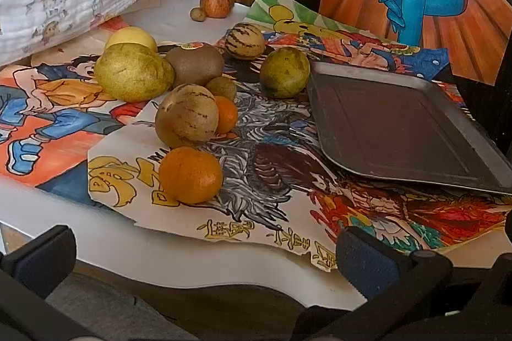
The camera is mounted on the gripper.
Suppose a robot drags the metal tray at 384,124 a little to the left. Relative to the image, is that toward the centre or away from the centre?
toward the centre
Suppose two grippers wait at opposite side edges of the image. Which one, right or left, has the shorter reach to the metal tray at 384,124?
right
